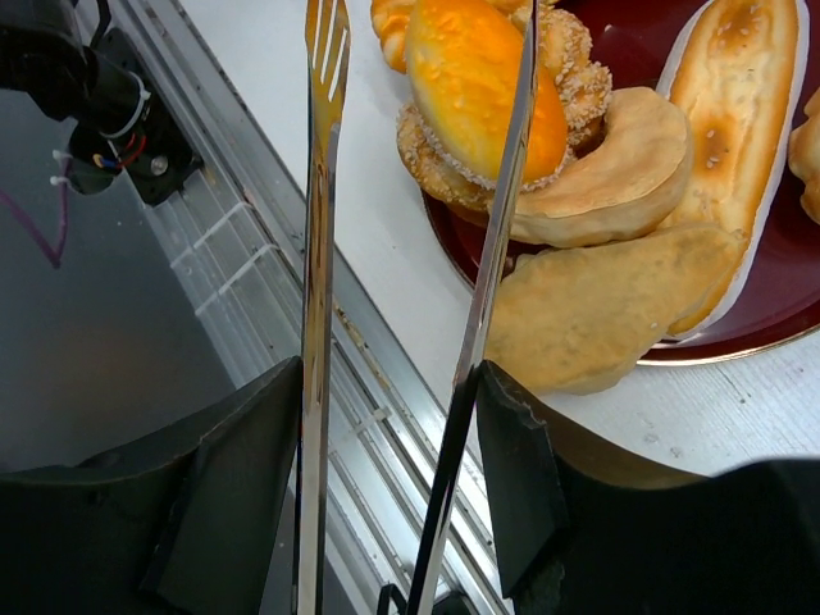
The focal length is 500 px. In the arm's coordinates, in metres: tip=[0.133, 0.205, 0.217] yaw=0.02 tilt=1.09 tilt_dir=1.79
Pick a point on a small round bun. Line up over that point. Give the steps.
Small round bun: at (463, 48)
Spot straight below the gripper: (504, 388)
Offset right in the picture ≈ 0.007 m (as if seen from straight overhead; perspective puts the point's pixel left of the landing spot)
Offset up in the picture ≈ 0.154 m
Picture right, in the arm's axes = (cos(yaw), sin(yaw)) = (cos(0.02), sin(0.02)) = (1.000, 0.020)
Picture up, in the arm's axes = (-sin(yaw), cos(yaw)) = (-0.020, 1.000)
Move = offset right * picture right + offset up * picture up = 0.007 * (1.000, 0.020) + 0.154 * (-0.020, 1.000) = (0.004, 0.154) m
Target = tip + move = (0.133, 0.205) + (0.004, 0.154) = (0.137, 0.359) m
Distance to move = sqrt(0.004^2 + 0.154^2) = 0.154 m
Lined up before moving (within 0.02 m)? 0.154 >= 0.02, so no
